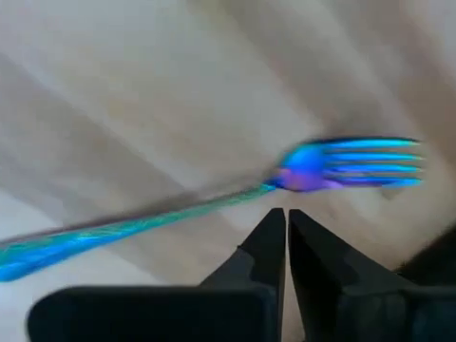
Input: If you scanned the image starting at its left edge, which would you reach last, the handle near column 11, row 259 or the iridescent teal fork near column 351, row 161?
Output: the iridescent teal fork
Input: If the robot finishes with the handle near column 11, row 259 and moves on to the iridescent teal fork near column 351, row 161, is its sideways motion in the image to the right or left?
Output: right
